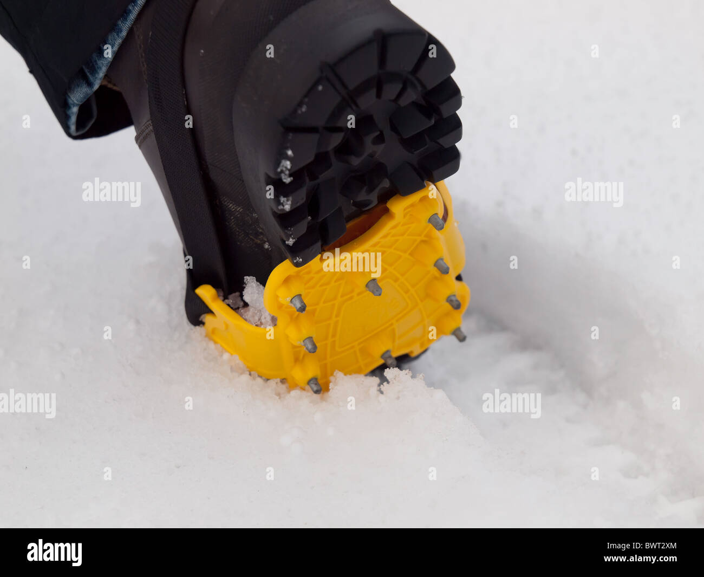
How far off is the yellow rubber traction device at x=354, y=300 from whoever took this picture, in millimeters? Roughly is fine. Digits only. 542
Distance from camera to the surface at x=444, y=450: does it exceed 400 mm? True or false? True
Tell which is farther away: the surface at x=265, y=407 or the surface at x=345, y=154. surface at x=265, y=407
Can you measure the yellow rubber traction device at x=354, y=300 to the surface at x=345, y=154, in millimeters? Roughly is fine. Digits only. 88
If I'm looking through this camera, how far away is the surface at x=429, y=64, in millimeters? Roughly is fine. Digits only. 467
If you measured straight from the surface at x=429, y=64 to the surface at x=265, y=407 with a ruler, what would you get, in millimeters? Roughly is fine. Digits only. 189
